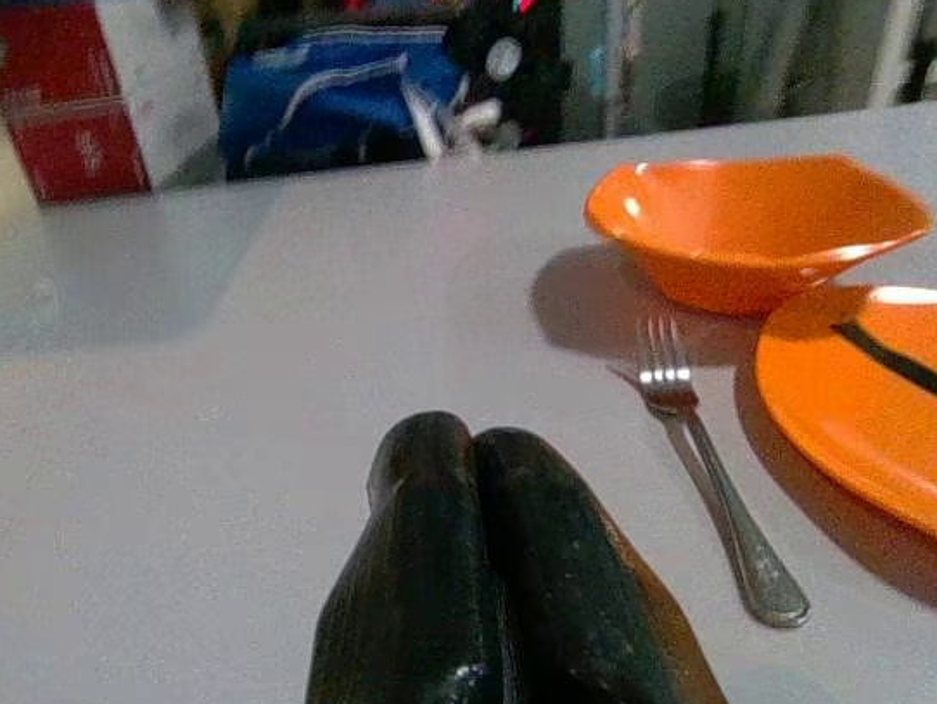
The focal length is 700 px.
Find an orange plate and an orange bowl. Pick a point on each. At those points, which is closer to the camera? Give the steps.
Orange plate: at (868, 424), depth ≈ 29.0 cm
Orange bowl: at (733, 237), depth ≈ 43.6 cm
Compare the depths: 29.0 < 43.6
Closer: orange plate
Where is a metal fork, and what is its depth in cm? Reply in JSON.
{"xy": [777, 601], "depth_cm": 22.7}
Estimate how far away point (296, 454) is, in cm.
32.9
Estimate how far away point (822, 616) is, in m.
0.22
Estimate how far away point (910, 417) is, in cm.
29.3
